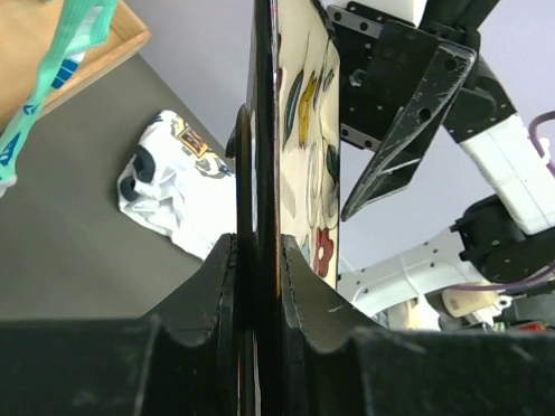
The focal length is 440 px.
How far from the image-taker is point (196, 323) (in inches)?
2.97

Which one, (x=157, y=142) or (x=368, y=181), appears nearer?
(x=368, y=181)

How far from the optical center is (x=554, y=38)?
691 mm

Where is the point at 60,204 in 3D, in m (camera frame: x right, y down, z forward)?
(-0.274, -0.005, 0.539)

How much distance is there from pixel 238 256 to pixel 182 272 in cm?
55.1

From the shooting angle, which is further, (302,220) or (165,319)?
(302,220)

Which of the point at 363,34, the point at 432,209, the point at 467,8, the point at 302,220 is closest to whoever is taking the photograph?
the point at 302,220

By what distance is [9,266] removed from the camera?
0.458 meters

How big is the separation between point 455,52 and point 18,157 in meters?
0.501

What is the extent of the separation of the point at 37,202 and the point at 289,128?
0.467m

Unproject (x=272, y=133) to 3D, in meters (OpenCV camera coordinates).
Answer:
(-0.001, -0.020, 0.116)

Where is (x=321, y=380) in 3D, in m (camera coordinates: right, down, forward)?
(0.005, 0.019, 0.050)

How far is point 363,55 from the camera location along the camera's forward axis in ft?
0.996

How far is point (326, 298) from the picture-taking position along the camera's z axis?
0.091 m

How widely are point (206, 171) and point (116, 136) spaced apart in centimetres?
16.4

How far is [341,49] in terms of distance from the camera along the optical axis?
0.308 m

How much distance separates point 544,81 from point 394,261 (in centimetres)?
41.3

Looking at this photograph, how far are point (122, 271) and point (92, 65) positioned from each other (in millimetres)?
307

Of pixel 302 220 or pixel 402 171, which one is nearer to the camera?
pixel 302 220

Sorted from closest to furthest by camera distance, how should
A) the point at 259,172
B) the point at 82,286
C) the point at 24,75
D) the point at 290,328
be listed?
the point at 290,328, the point at 259,172, the point at 82,286, the point at 24,75

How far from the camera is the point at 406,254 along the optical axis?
616 mm

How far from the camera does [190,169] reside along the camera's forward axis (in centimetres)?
71.4

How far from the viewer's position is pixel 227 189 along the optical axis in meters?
0.765
